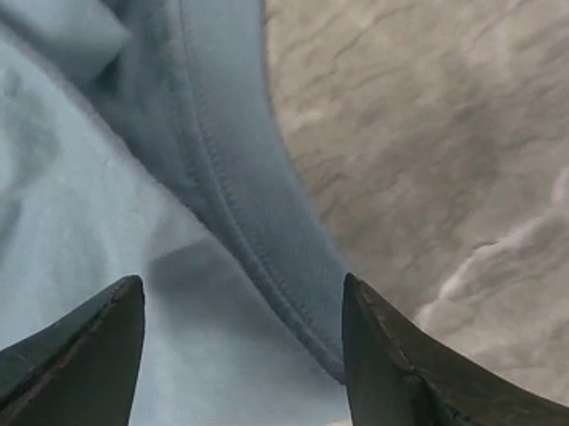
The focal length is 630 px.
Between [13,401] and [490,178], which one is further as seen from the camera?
[490,178]

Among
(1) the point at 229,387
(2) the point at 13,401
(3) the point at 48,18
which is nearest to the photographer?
(2) the point at 13,401

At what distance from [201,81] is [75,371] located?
0.105 metres

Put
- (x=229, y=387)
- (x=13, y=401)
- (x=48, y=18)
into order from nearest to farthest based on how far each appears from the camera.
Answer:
1. (x=13, y=401)
2. (x=48, y=18)
3. (x=229, y=387)

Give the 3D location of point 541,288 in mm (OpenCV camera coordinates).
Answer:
(76, 22, 186)

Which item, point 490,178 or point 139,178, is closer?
point 139,178

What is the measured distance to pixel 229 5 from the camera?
175 mm

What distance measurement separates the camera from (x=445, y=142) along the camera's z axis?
17.9 cm

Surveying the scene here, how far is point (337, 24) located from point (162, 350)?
10.3 centimetres

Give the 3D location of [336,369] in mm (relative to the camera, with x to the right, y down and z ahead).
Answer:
(15, 47, 186)

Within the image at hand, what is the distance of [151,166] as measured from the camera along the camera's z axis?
18.3 cm

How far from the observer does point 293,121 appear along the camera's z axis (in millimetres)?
181

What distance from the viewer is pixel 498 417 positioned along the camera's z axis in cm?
7.1

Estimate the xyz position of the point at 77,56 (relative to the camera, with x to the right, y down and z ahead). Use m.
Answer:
(-0.054, -0.041, 0.161)

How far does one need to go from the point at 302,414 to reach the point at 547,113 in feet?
0.363

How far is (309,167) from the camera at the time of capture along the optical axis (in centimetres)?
18.4

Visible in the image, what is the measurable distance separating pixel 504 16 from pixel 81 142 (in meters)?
0.118

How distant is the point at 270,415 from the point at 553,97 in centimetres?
12.1

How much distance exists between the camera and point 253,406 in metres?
0.181

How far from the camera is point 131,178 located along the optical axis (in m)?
0.157

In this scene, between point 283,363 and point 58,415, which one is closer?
point 58,415

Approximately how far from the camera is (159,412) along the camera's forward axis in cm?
18.2

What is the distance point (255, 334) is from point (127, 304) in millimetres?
53
